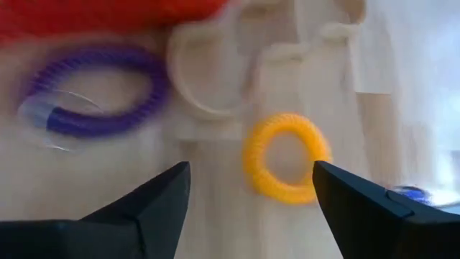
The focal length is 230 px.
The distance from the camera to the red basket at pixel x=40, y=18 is 8.5 centimetres.
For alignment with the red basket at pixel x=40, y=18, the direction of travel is left.
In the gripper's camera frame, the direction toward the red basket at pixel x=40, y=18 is up.
